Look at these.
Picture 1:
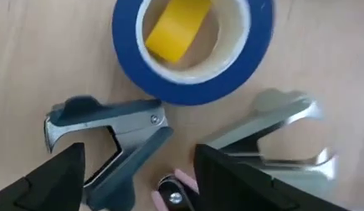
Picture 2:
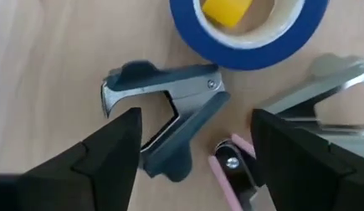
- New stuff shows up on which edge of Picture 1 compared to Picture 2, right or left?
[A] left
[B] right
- [B]
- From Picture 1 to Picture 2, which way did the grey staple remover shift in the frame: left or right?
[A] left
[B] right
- [B]
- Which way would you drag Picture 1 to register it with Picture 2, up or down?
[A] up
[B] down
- [A]
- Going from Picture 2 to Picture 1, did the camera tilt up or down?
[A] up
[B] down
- [A]
